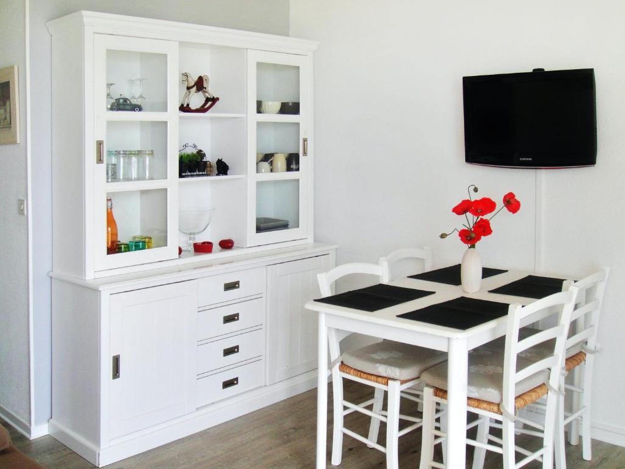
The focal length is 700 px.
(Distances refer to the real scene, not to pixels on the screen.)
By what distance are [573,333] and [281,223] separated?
170cm

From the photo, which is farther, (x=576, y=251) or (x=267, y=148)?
(x=267, y=148)

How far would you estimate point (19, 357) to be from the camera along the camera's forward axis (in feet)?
11.2

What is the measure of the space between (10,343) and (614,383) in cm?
292

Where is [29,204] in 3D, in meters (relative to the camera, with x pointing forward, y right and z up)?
(3.26, -1.32, 0.14)

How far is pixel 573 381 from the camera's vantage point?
3.37 metres

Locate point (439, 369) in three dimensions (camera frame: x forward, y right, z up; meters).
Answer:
(2.76, 0.50, -0.53)

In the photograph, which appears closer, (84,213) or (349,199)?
(84,213)

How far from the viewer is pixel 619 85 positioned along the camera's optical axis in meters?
3.13

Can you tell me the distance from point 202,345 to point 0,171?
1306mm

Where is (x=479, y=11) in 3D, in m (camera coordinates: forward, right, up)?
(3.53, 0.84, 1.13)

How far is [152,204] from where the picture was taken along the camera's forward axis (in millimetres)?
3422

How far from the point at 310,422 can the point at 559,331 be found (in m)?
1.48

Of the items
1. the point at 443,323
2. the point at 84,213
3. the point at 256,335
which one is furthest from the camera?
the point at 256,335

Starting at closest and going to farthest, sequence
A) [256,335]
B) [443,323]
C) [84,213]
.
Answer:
[443,323], [84,213], [256,335]

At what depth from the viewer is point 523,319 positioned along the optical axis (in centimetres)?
273

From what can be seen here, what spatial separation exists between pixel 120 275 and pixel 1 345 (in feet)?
2.73

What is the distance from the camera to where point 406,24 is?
3826mm

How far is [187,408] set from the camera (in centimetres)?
344

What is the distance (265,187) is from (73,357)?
1.41 metres

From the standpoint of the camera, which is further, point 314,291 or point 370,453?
point 314,291

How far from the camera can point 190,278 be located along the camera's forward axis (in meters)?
3.38

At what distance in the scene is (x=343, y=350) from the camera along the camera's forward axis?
436 cm
